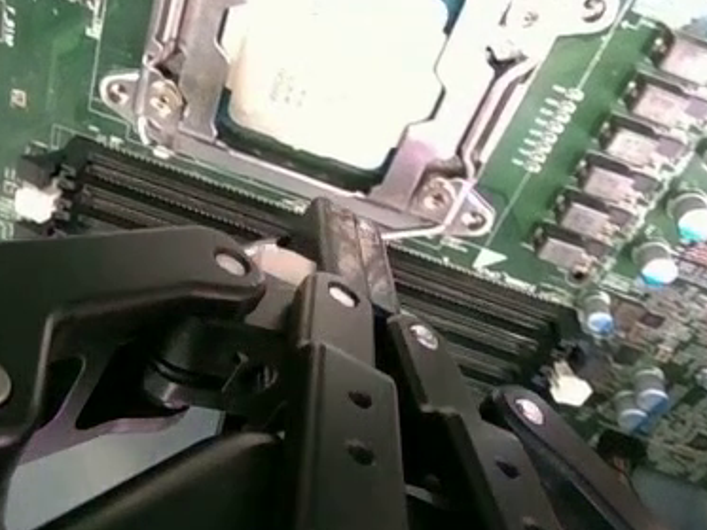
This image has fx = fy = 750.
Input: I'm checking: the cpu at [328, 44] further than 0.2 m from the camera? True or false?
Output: false
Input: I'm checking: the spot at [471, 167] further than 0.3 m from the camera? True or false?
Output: false
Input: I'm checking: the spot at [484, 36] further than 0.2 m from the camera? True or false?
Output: false
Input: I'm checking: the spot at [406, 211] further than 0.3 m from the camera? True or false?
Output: false
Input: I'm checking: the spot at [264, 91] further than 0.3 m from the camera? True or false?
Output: false
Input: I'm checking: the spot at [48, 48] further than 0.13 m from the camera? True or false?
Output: true
